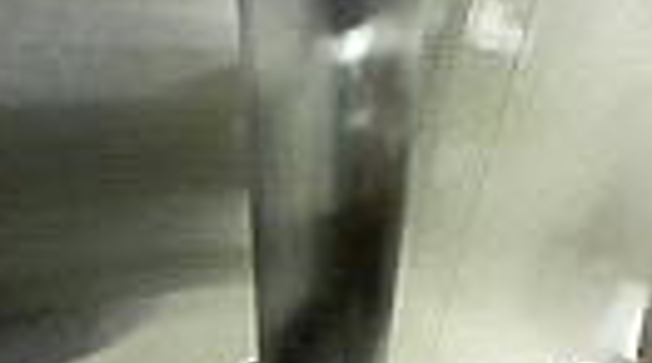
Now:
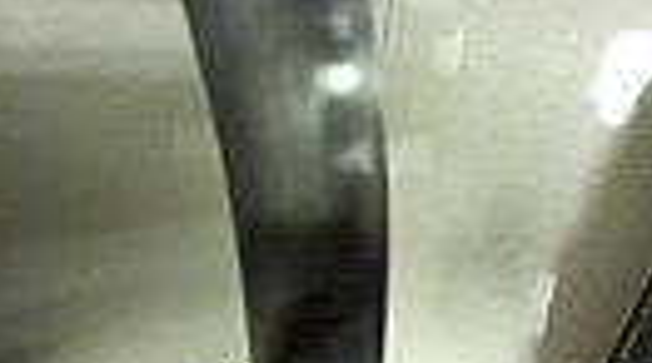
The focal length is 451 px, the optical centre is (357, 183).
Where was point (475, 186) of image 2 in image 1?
[580, 177]
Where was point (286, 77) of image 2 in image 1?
moved
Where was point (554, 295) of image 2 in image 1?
out of view
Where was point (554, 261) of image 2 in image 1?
out of view
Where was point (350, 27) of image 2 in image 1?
moved
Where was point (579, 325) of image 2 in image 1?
out of view
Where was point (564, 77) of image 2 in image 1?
out of view
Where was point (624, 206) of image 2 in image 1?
out of view
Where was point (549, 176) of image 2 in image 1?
out of view
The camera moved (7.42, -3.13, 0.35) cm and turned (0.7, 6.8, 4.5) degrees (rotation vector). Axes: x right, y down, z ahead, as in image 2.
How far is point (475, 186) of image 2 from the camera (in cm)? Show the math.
Match in image 1: (580, 177)
Lens distortion: small
Without the rotation = (580, 177) rotated by (-0.7, -6.8, -4.5) degrees = (516, 168)
Shift in x = 516 − 475 = 41 px
Pixels from centre = 516 − 357 = 159 px
Depth = (focal length × move right − pixels from centre × move ahead) ÷ shift = (451 × 7.42 − 159 × 0.35) ÷ 41 = (3346.42 − 55.65) ÷ 41 = 3290.77 ÷ 41 = 80.3 cm
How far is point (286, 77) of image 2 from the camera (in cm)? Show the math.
Match in image 1: it moved, so can't triangulate
Estimated depth ≈ 10.1 cm
